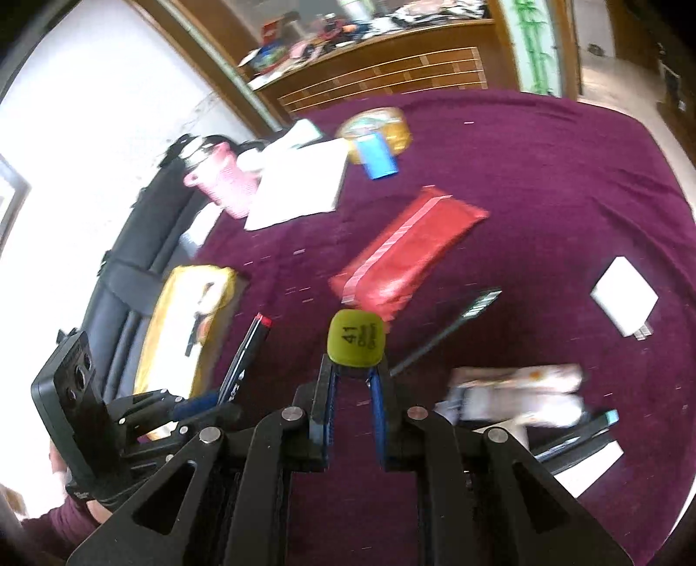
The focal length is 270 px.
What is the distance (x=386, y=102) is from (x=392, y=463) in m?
0.595

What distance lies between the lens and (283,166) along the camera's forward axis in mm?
468

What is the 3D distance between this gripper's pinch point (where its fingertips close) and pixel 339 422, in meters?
0.133

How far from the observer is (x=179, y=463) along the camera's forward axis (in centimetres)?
5.1

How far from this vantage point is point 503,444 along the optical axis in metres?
0.058

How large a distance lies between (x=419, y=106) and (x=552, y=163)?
284mm

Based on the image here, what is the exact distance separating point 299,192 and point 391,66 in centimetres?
80.9

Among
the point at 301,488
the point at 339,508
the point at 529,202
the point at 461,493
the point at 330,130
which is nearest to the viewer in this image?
the point at 461,493

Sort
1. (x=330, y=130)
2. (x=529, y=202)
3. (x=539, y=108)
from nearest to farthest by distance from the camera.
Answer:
(x=529, y=202) < (x=539, y=108) < (x=330, y=130)

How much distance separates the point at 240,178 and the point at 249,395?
0.362 m

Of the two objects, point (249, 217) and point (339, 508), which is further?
point (249, 217)

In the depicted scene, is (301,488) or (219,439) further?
(301,488)

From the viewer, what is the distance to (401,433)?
7.1cm

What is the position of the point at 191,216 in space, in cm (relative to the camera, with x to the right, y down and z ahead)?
(-78.8, -39.3, 113.6)

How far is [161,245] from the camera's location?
1038mm

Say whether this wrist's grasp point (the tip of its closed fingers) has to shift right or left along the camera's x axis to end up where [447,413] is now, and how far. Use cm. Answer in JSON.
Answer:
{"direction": "right", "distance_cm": 7.9}

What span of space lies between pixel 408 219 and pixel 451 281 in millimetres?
81

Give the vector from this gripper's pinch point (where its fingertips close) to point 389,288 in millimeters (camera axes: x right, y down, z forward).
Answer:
(37, -43, 118)

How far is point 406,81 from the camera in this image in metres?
0.786

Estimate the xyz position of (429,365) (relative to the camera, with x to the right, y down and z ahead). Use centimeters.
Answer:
(7.1, 6.2, 22.0)

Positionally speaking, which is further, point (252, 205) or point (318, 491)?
point (252, 205)

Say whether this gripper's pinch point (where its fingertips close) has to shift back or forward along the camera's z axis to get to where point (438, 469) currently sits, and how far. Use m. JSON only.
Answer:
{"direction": "back", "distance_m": 0.077}

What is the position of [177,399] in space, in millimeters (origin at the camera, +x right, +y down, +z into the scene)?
(-143, 88, 178)

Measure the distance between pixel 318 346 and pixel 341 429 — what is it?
9.1cm

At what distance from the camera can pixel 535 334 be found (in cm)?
18.7

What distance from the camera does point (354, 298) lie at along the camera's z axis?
273 mm

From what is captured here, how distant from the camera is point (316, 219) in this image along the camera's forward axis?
375 millimetres
